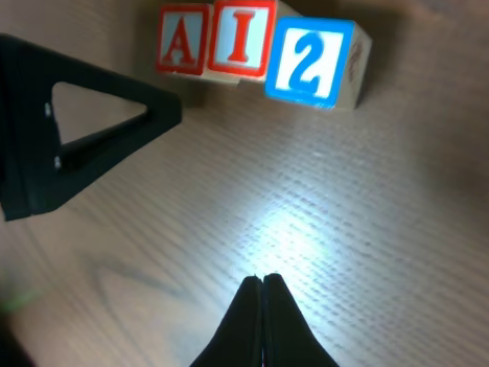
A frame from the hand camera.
Drawing a vertical divider line midway between the block near (320, 51) and the cube near (185, 20), which side of it is the block near (320, 51) on, left or right? right
Which direction word would guide someone correctly about where the block near (320, 51) is relative to the cube near (185, 20), right or left? right
